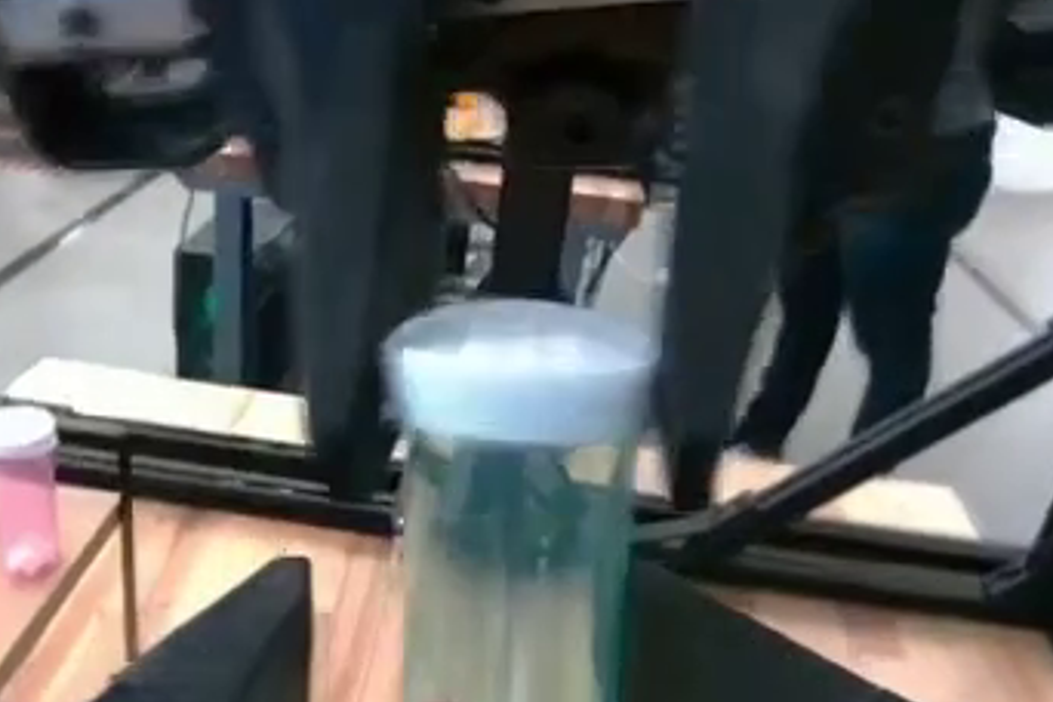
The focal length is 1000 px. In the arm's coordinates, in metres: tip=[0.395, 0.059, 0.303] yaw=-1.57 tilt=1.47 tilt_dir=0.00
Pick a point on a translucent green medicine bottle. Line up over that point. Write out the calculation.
Translucent green medicine bottle: at (509, 645)
Going straight down, the gripper lands at: (477, 609)
Gap right in the image ≈ 0.002 m
Gap up in the image ≈ -0.011 m
Image right, in the arm's axes = (cos(yaw), sin(yaw)) = (cos(-1.57), sin(-1.57)) = (0.001, -1.000)
Image up, in the arm's axes = (-sin(yaw), cos(yaw)) = (1.000, 0.001)
Move = gap right · image right + gap up · image up = 0.002 · (0.001, -1.000) + (-0.011) · (1.000, 0.001) = (-0.011, -0.002) m
New position = tip + move = (0.395, 0.059) + (-0.011, -0.002) = (0.384, 0.057) m
Distance to move = √((-0.011)² + (-0.002)²) = 0.011 m
Lined up to begin with (within 0.02 m)? 0.011 < 0.02, so yes
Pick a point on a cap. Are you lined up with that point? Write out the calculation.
Cap: at (518, 383)
Going straight down, the gripper lands at: (477, 609)
Gap right in the image ≈ 0.001 m
Gap up in the image ≈ -0.007 m (as if seen from straight overhead; perspective puts the point's pixel above the landing spot)
Image right, in the arm's axes = (cos(yaw), sin(yaw)) = (cos(-1.57), sin(-1.57)) = (0.001, -1.000)
Image up, in the arm's axes = (-sin(yaw), cos(yaw)) = (1.000, 0.001)
Move = gap right · image right + gap up · image up = 0.001 · (0.001, -1.000) + (-0.007) · (1.000, 0.001) = (-0.007, -0.001) m
New position = tip + move = (0.395, 0.059) + (-0.007, -0.001) = (0.388, 0.058) m
Distance to move = √((-0.007)² + (-0.001)²) = 0.007 m
Lined up (within 0.02 m)? 0.007 < 0.02, so yes
